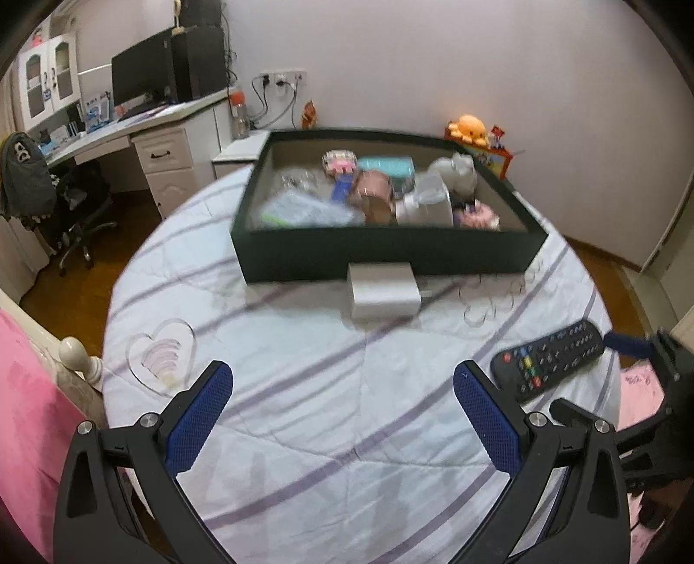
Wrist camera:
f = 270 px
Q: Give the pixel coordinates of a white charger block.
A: (382, 291)
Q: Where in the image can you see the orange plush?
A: (471, 128)
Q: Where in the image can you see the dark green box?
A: (391, 256)
